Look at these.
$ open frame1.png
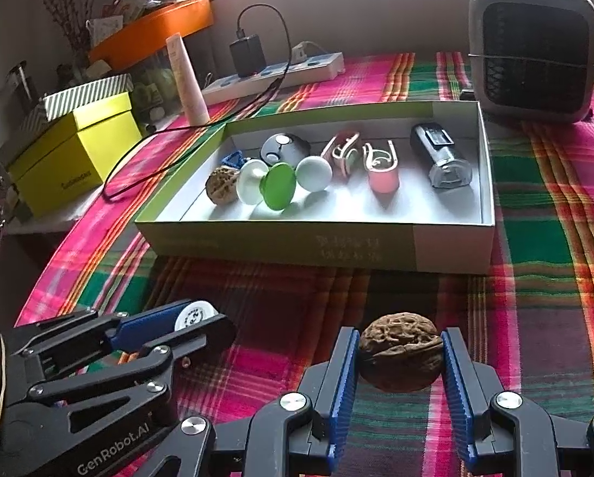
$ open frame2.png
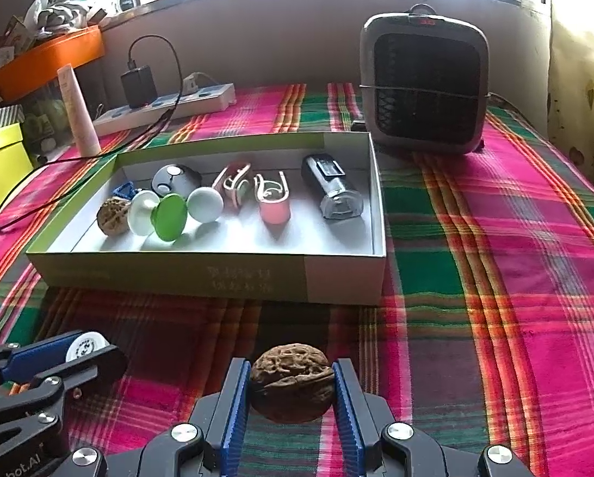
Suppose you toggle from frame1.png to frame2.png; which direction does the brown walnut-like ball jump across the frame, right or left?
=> Left.
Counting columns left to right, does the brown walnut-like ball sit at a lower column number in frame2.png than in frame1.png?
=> Yes.
